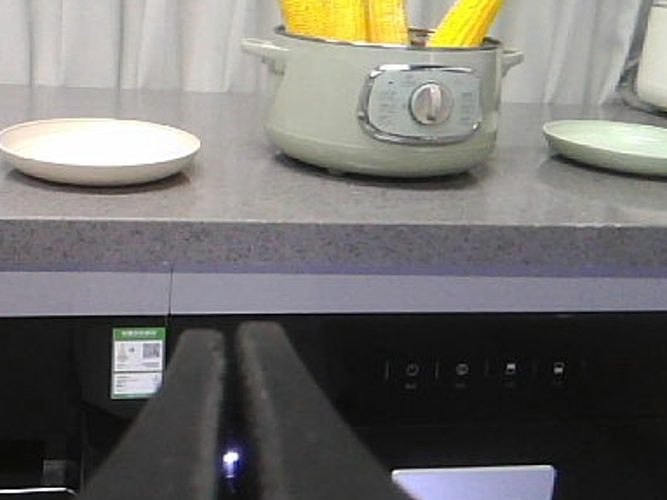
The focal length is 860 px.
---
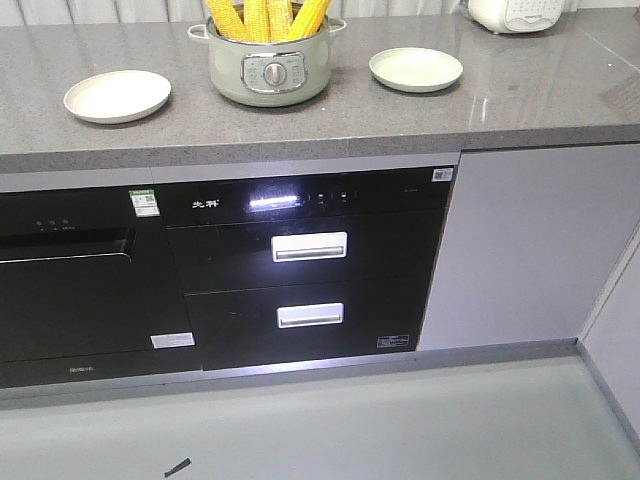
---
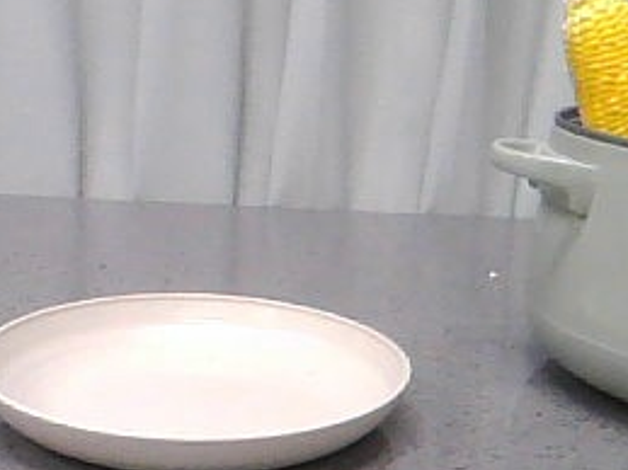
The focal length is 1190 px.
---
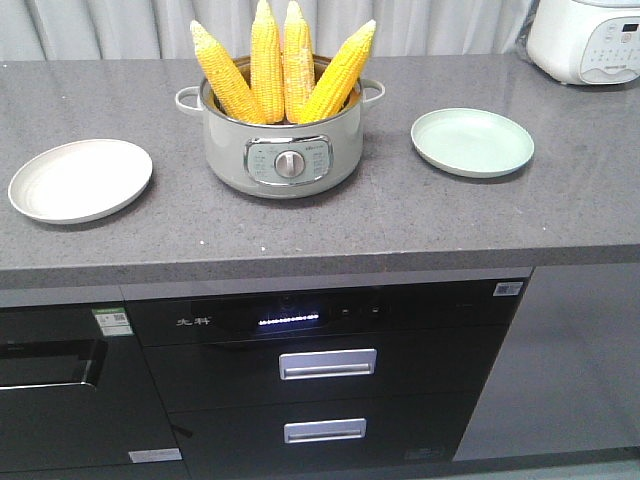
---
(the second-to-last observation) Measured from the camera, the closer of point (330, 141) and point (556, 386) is point (556, 386).
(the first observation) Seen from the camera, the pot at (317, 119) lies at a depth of 32.2 in.
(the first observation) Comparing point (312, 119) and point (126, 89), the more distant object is point (126, 89).
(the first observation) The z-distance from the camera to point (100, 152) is 33.9 in.
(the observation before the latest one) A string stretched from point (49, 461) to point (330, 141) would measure 22.1 in.
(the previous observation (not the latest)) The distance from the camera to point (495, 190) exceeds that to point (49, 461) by 21.4 in.
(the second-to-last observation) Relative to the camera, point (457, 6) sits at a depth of 38.8 in.
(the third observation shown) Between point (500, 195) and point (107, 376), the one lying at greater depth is point (500, 195).
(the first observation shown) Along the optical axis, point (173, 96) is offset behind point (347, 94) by 15.9 in.
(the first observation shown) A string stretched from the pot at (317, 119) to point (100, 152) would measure 9.1 in.
